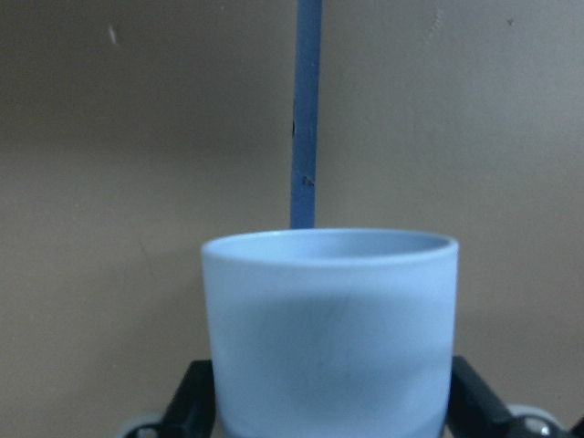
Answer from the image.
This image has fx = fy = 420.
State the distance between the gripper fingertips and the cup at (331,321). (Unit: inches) 2.3
